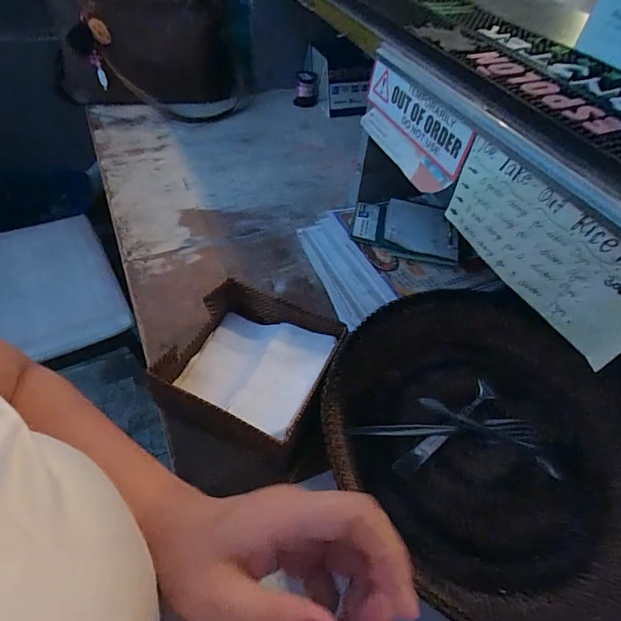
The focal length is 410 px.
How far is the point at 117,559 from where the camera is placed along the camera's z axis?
165mm

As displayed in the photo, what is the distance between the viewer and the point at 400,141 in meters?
0.491

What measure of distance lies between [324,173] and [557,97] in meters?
0.411

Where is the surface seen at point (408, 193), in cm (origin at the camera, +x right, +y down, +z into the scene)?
(14.7, -17.6, 62.1)

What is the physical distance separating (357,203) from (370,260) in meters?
0.121

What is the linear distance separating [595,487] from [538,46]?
467 mm

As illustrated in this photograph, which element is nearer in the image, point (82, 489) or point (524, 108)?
point (82, 489)

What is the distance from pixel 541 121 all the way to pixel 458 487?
0.330 meters

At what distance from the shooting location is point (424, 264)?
0.571 m

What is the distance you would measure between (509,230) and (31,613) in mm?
406

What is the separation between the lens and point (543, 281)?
0.361m

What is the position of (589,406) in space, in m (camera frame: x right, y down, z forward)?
(0.292, 0.100, 0.433)

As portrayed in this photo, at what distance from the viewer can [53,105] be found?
1.238 m

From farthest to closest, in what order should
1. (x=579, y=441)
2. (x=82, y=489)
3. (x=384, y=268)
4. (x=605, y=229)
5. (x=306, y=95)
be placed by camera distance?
(x=306, y=95) > (x=384, y=268) > (x=579, y=441) > (x=605, y=229) > (x=82, y=489)

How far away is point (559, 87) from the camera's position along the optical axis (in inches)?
15.24

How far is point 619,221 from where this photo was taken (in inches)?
11.56

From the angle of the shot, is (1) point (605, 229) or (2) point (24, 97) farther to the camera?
(2) point (24, 97)

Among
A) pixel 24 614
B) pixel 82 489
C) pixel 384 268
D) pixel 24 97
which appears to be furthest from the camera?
pixel 24 97

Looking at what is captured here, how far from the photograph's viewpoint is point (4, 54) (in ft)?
3.749

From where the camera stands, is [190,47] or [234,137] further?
[190,47]

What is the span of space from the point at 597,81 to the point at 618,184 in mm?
177

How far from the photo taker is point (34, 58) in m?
1.141

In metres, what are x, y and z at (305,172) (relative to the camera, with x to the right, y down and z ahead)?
(-0.010, -0.247, 0.737)
